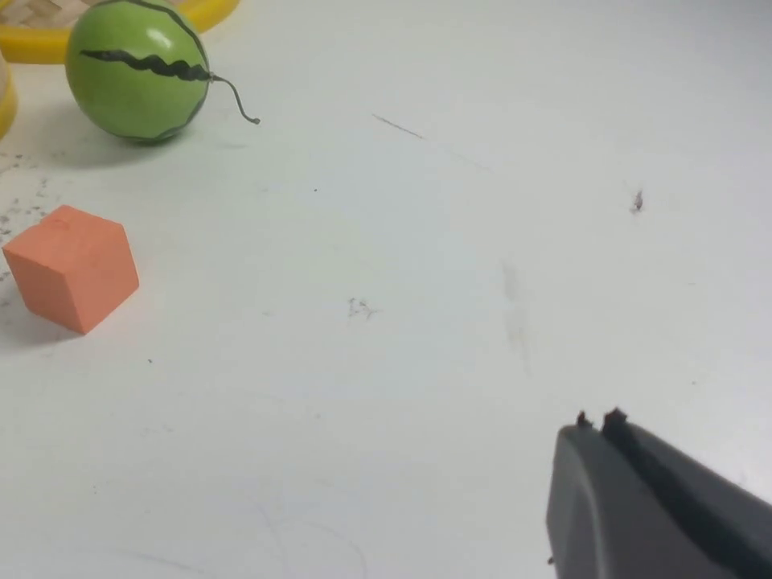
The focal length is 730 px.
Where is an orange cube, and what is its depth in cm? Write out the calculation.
Location: (68, 254)
Edge pixels: (25, 302), (125, 234)
Apparent size = √((125 - 25)² + (302 - 234)²) = 121 px
Actual size ≈ 5.4 cm
Distance = focal length · actual size / apparent size = 730 · 5.4 / 121 = 32.6 cm
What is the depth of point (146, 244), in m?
0.355
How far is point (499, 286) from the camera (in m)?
0.318
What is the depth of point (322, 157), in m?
0.402
